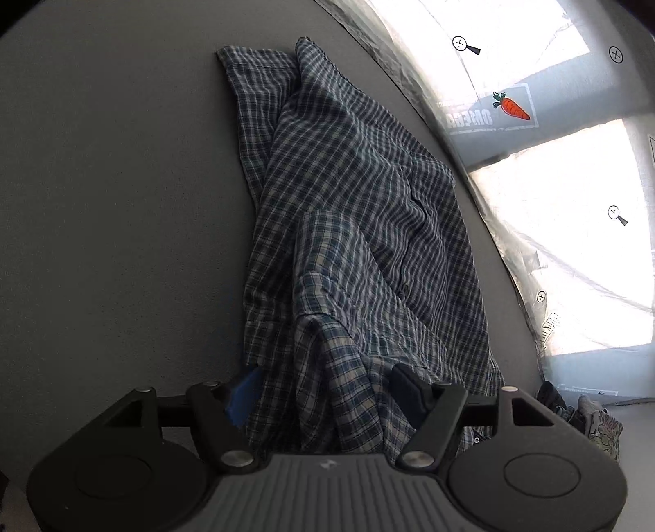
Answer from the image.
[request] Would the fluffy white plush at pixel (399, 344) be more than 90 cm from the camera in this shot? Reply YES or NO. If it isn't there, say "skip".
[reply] skip
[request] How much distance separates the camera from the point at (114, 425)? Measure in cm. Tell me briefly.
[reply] 6.7 cm from the camera.
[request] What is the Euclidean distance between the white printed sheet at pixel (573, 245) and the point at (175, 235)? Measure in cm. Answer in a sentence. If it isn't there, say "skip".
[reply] The distance is about 65.1 cm.
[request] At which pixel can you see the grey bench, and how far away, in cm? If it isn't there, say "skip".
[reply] (114, 204), 15.7 cm
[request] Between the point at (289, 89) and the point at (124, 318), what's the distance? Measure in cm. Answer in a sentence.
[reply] It comes to 26.3 cm.
